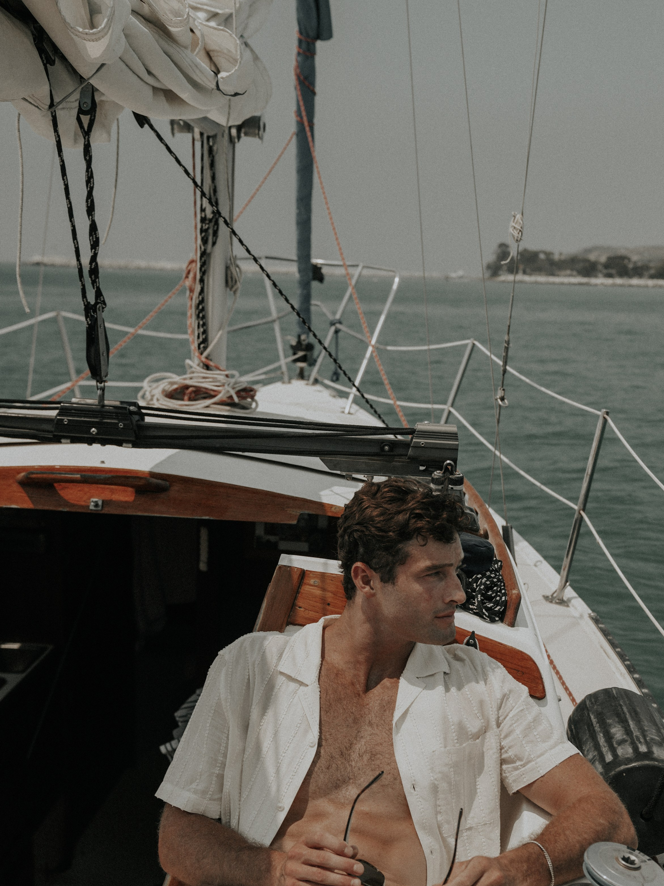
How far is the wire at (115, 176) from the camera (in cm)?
290.0
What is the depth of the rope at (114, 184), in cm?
290.0
